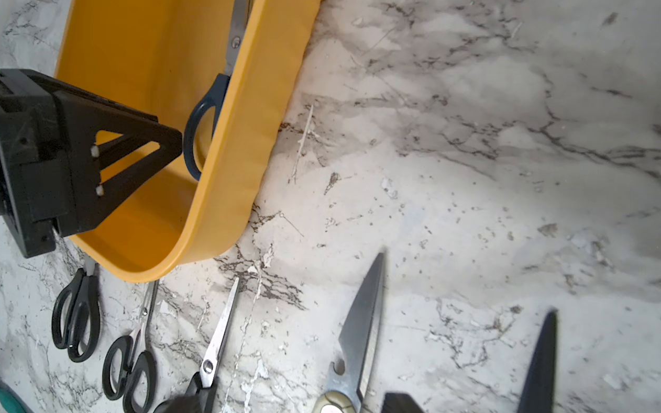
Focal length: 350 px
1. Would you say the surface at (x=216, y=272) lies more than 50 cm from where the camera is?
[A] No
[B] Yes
A
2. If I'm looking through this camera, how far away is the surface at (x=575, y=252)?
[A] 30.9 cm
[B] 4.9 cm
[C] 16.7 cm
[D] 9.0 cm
C
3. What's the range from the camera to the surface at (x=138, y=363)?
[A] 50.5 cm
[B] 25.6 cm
B
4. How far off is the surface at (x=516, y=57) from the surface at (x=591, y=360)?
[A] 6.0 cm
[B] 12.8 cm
B
